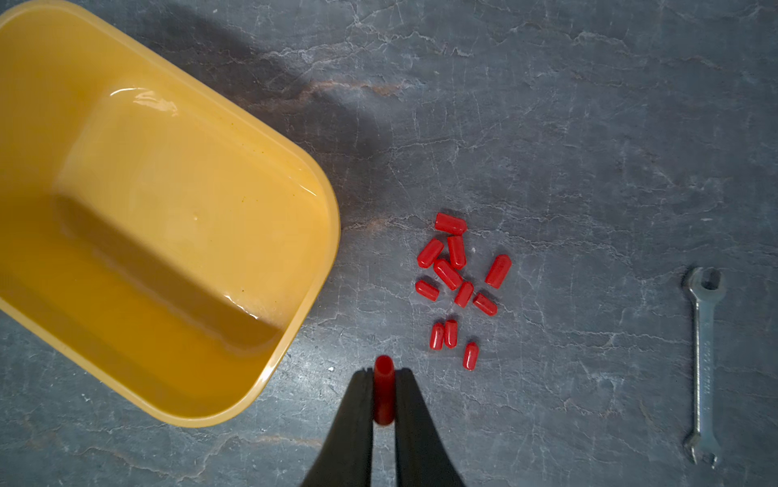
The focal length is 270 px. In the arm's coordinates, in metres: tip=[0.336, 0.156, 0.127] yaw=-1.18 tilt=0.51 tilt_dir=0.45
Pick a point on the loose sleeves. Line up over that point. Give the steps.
Loose sleeves: at (447, 274)
Spot straight below the gripper: (385, 391)
Offset right in the picture ≈ 0.044 m
Offset up in the picture ≈ 0.030 m
Picture right, in the arm's axes = (cos(yaw), sin(yaw)) = (cos(-1.18), sin(-1.18)) = (0.381, -0.925)
Picture up, in the arm's axes = (-sin(yaw), cos(yaw)) = (0.925, 0.381)
Move = offset right × picture right + offset up × picture up = 0.044 × (0.381, -0.925) + 0.030 × (0.925, 0.381) = (0.045, -0.029) m
New position = tip + move = (0.336, 0.156) + (0.045, -0.029) = (0.381, 0.127) m
Distance to move = √(0.045² + (-0.029)²) = 0.054 m
Lined up before the move (within 0.02 m)? 0.054 ≥ 0.02, so no
